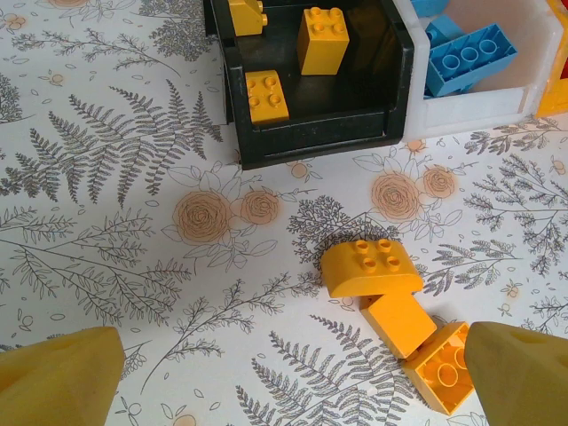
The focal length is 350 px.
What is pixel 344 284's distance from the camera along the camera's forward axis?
0.214 m

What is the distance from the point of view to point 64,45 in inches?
10.85

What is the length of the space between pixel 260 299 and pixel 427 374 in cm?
11.4

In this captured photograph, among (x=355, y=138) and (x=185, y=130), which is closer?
(x=355, y=138)

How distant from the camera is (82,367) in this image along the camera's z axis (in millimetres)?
77

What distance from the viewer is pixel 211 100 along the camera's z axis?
0.277m

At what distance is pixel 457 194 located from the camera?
0.915 ft

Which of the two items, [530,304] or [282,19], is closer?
[530,304]

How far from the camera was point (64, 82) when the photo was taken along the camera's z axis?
0.265m

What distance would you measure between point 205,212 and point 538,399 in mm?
211

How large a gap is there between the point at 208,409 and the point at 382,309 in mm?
123

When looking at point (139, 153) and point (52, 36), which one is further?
point (52, 36)

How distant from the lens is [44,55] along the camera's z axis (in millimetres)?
270

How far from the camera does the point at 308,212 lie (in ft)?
0.840

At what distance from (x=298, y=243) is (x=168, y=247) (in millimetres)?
90

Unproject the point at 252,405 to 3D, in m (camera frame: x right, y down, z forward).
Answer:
(-0.021, 0.117, 0.209)

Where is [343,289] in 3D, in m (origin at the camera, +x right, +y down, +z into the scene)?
(0.035, 0.048, 0.217)

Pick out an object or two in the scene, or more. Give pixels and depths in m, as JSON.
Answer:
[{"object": "black bin", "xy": [319, 146], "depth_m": 0.237}, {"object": "white bin", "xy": [470, 111], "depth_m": 0.260}]
